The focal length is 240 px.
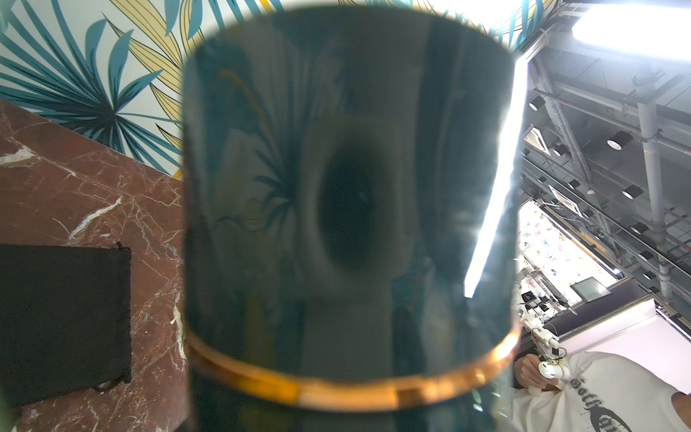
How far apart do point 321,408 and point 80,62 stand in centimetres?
78.8

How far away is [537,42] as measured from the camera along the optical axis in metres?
0.670

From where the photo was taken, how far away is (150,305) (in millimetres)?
422

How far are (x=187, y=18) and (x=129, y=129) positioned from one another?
0.296 meters

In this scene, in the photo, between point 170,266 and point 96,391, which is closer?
point 96,391

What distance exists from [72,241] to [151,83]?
355 millimetres

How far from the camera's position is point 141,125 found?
60.1cm

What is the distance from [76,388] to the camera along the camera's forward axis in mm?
307

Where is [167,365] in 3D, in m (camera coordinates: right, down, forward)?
(-0.284, 0.224, 0.387)

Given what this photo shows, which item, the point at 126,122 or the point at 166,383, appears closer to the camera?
the point at 166,383

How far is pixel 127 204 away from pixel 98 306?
0.714ft

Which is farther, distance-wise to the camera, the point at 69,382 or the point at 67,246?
the point at 67,246

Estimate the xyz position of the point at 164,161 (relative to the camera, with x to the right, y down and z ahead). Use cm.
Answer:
(-49.6, -13.9, 66.6)

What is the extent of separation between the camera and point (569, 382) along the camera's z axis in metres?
0.869

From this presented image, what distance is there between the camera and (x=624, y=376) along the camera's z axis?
0.804 metres

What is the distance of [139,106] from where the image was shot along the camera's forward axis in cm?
57.6

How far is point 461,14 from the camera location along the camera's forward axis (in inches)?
23.19

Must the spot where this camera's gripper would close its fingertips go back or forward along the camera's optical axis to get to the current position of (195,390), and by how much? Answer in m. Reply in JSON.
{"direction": "back", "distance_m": 0.020}

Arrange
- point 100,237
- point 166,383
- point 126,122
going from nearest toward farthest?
point 166,383 < point 100,237 < point 126,122

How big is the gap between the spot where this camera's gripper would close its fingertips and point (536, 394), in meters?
1.213

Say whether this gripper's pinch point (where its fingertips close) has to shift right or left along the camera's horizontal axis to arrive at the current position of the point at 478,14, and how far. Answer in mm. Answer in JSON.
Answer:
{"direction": "right", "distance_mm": 331}

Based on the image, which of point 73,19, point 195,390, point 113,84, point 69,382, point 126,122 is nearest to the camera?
point 195,390

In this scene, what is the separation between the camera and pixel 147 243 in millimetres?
485

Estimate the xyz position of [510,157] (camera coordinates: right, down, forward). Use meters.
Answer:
(0.062, -0.020, 0.090)

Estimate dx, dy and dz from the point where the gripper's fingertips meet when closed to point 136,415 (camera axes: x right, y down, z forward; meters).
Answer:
(-0.285, 0.207, 0.235)

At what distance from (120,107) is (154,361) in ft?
1.779

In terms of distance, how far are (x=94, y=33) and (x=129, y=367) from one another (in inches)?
23.48
